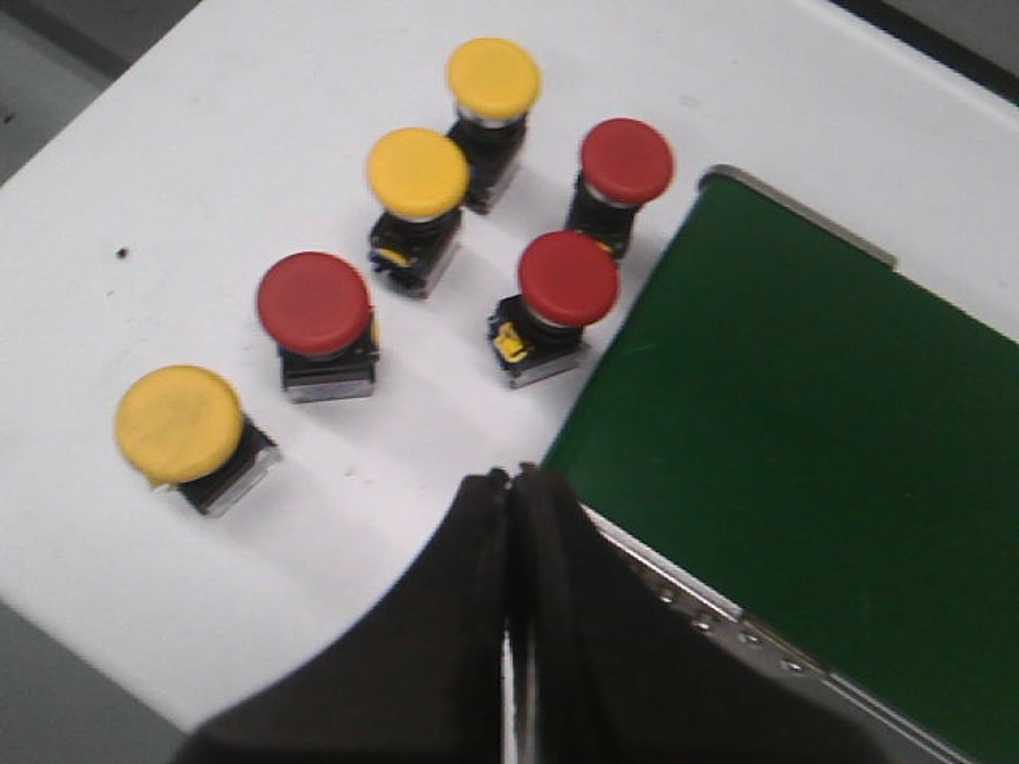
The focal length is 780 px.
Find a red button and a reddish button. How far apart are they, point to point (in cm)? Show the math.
Red button: at (312, 298), depth: about 26.8 cm
Reddish button: at (628, 163), depth: about 30.5 cm
Difference across the image: about 12.6 cm
Depth difference = 30.5 - 26.8 = 3.7 cm
Total distance = sqrt(difference across the image^2 + depth difference^2) = sqrt(12.6^2 + 3.7^2) = 13.1 cm
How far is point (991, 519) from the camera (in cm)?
27.8
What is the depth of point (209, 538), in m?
0.308
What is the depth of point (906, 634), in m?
0.260
